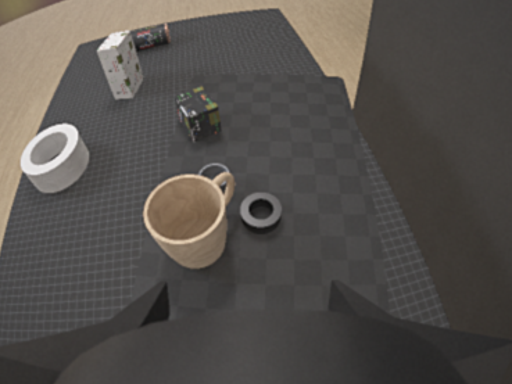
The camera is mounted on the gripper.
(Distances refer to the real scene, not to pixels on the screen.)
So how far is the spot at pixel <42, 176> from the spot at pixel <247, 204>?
0.320 m

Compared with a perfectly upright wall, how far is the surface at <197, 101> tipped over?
90 deg

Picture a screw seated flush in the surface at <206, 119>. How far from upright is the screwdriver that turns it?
89 deg

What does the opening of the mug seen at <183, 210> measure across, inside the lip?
0.080 m

